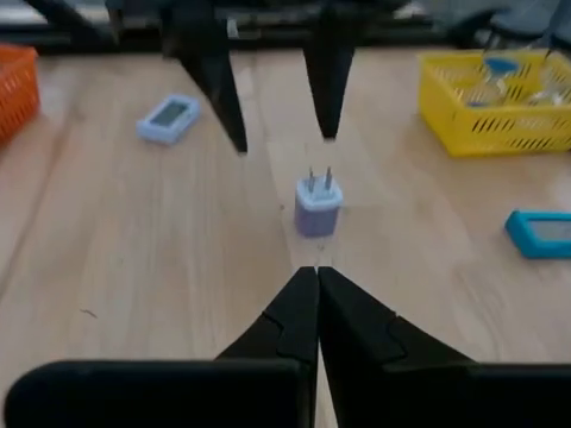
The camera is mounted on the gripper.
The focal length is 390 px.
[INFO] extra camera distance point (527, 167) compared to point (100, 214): 66 mm.
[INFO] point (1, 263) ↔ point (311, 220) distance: 214 mm.
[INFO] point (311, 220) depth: 277 mm.
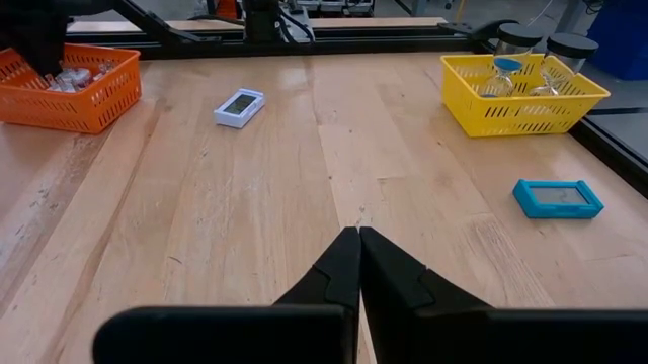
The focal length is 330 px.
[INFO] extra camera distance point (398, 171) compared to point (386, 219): 48 mm.
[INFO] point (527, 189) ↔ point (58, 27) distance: 511 mm.
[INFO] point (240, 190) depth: 307 mm.
